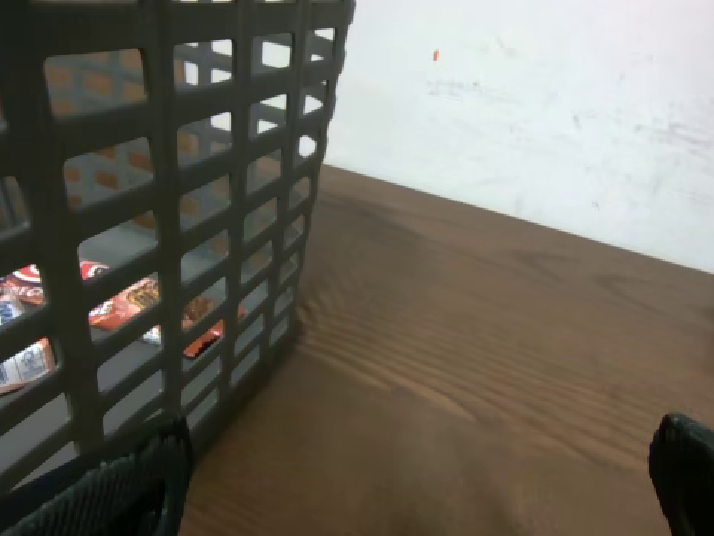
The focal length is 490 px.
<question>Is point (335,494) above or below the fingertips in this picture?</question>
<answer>In the picture, point (335,494) is below the fingertips.</answer>
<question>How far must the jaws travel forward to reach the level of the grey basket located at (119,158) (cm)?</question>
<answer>Around 27 cm to go.</answer>
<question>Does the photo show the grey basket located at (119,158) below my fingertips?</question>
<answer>No.</answer>
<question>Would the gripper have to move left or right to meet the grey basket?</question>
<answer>From what I can see, left.</answer>
